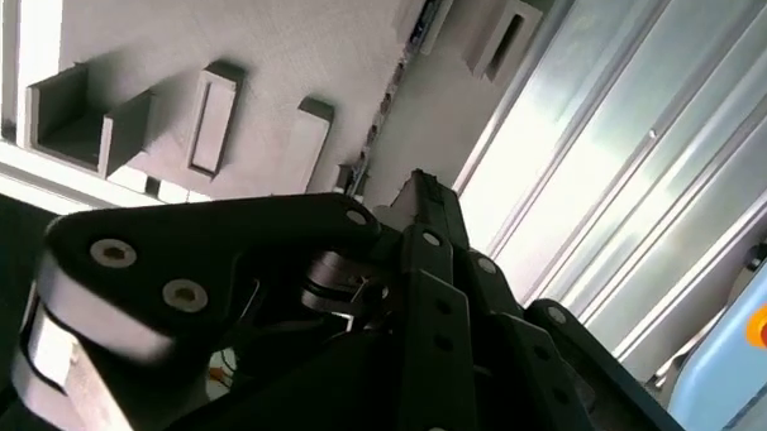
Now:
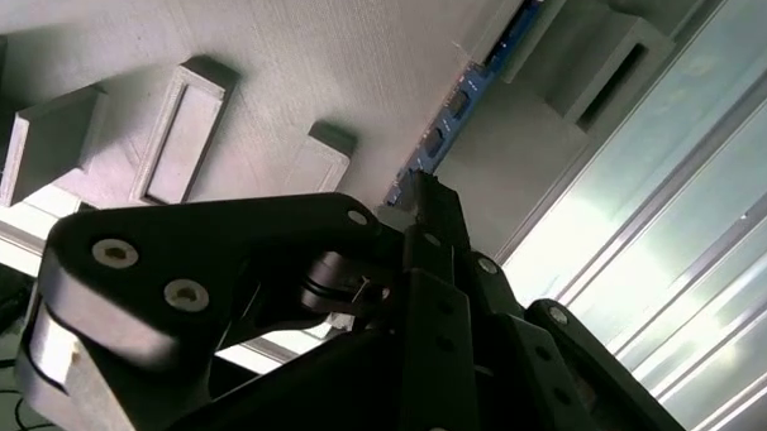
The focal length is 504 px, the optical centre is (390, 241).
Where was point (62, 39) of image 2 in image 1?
[123, 61]
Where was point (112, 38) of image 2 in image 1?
[156, 56]
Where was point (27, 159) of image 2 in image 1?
[113, 146]
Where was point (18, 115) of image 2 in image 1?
[105, 116]
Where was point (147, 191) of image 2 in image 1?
[191, 162]
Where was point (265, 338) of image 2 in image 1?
hidden
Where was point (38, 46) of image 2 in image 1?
[108, 67]
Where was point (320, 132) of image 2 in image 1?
[307, 105]
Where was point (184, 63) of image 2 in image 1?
[206, 68]
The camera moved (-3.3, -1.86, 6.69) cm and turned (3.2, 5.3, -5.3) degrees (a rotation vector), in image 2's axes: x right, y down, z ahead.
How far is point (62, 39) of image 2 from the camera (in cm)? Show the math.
Same point in image 1: (123, 61)
Lens distortion: small
Corrected for the turn = (123, 61) rotated by (-3.2, -5.3, 5.3) degrees = (84, 57)
Shift in x = 84 - 62 = 22 px
Pixels from centre = 84 - 390 = -306 px
Depth = (focal length · move right - pixels from centre · move ahead) / shift = (504 · (-3.3) - (-306) · 6.69) / 22 = (-1663.2 - (-2047.14)) / 22 = 383.94 / 22 = 17.5 cm
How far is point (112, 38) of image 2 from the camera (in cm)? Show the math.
Same point in image 1: (156, 56)
Lens distortion: small
Corrected for the turn = (156, 56) rotated by (-3.2, -5.3, 5.3) degrees = (120, 56)
Shift in y = 56 - 38 = 18 px
Pixels from centre = 56 - 241 = -185 px
Depth = (focal length · move down - pixels from centre · move ahead) / shift = (504 · (-1.86) - (-185) · 6.69) / 18 = (-937.44 - (-1237.65)) / 18 = 300.21 / 18 = 16.7 cm
